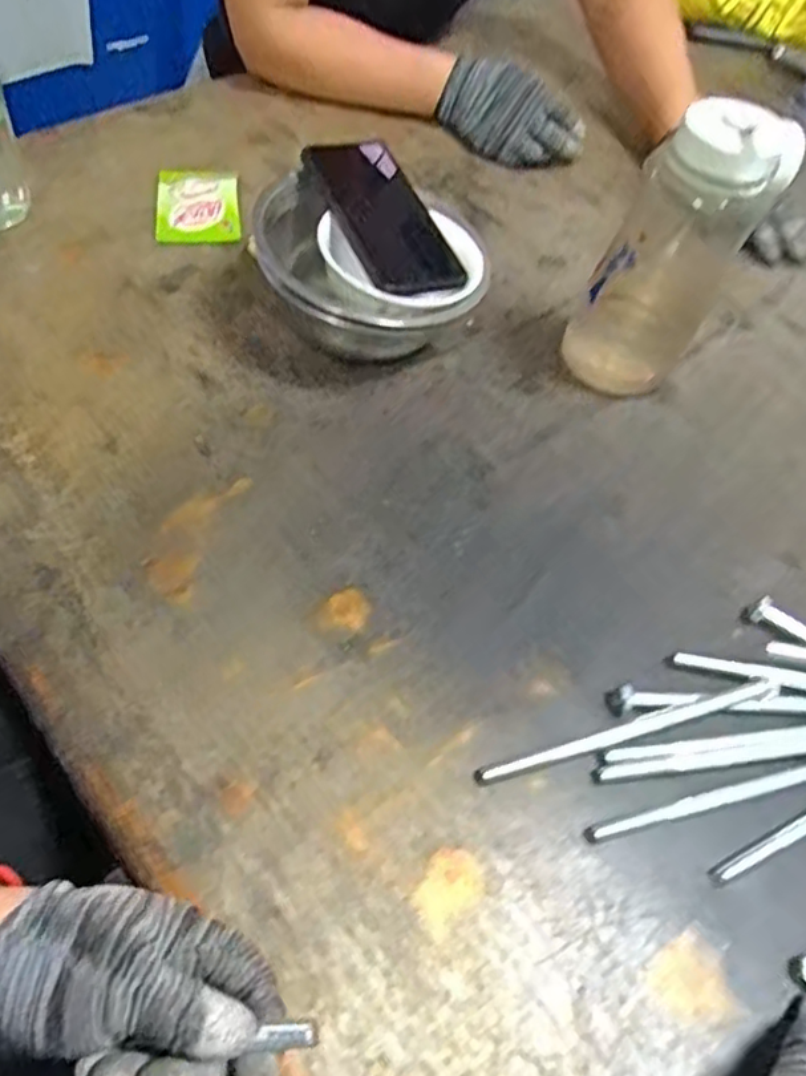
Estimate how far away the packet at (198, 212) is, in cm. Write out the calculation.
Endpoints: (155, 209), (239, 209)
Actual span ~ 8.0 cm
Apparent span = 239 - 155 = 84 px
Focal length ~ 760 px
Distance from the camera = focal length * actual span / apparent span = 760 * 8.0 / 84 = 72.4 cm
